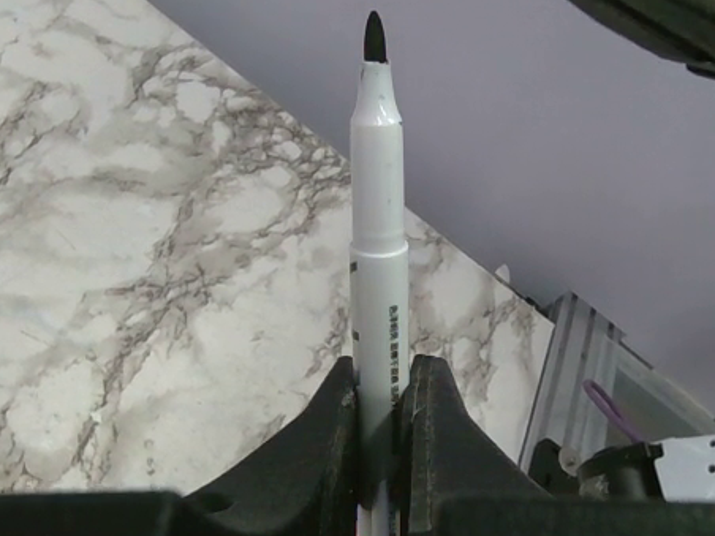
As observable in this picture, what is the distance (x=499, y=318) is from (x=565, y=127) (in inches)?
8.07

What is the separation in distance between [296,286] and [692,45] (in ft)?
1.60

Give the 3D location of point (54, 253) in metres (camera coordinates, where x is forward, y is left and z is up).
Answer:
(0.506, 0.212, 0.010)

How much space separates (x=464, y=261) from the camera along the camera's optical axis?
0.73m

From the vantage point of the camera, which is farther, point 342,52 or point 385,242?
point 342,52

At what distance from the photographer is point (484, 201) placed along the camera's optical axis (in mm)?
750

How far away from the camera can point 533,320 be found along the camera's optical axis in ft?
2.41

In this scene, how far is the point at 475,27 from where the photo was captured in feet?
2.09

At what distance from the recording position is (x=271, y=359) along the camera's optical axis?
545mm

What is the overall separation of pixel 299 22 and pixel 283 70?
0.176ft

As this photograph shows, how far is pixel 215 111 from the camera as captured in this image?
66.8 centimetres

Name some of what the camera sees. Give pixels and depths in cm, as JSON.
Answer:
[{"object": "plain lilac wall", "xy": [633, 184], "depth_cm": 67.1}, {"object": "pen", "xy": [380, 215], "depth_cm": 10.8}]

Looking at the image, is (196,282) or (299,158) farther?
(299,158)

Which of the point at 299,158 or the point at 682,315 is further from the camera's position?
the point at 682,315

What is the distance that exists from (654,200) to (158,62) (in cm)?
50.0

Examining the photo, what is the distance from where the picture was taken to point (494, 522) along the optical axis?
3.3 centimetres

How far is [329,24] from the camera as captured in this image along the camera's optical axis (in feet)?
2.27

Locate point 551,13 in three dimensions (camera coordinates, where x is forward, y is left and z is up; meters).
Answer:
(0.601, -0.173, 0.227)
